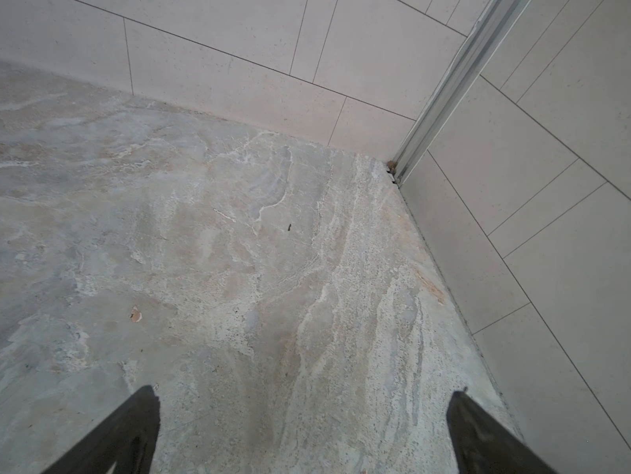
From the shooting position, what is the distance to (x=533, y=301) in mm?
311

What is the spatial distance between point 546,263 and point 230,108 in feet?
1.52

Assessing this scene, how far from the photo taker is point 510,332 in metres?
0.33

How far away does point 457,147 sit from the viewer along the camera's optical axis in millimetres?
433

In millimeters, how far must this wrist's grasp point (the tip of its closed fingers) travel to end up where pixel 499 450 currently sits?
55

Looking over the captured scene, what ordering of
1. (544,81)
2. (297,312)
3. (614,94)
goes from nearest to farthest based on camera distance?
(297,312)
(614,94)
(544,81)

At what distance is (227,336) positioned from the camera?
0.21 meters

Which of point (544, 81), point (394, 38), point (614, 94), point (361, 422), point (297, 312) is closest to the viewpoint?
point (361, 422)

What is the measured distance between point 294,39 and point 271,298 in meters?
0.33

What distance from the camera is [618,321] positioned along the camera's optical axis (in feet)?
0.81

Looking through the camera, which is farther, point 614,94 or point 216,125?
point 216,125

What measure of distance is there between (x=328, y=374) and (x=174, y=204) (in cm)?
21.6

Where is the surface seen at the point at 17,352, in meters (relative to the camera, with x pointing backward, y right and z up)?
(-0.165, -0.188, -0.068)

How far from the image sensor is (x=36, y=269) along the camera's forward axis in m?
0.20

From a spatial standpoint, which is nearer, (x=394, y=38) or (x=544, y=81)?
(x=544, y=81)

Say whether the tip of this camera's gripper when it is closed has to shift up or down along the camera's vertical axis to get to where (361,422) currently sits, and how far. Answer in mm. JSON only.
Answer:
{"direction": "down", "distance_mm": 84}

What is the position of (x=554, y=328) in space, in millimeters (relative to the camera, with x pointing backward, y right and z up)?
(-290, 265, -95)

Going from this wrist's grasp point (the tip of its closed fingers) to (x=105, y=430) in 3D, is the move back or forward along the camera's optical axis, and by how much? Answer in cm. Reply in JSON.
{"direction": "back", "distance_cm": 3.0}

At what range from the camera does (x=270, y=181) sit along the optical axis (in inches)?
13.79

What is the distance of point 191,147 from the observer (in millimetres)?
339

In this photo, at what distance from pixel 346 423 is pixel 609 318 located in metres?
0.27

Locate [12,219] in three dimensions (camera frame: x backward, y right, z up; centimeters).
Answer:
(-21.3, -24.3, 1.3)

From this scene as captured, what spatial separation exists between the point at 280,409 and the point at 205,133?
0.33 metres

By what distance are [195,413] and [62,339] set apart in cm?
10.1

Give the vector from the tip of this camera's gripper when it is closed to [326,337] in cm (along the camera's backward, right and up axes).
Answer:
(-14.7, 0.9, -3.3)

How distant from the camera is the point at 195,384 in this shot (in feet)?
0.61

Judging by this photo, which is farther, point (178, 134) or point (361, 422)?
point (178, 134)
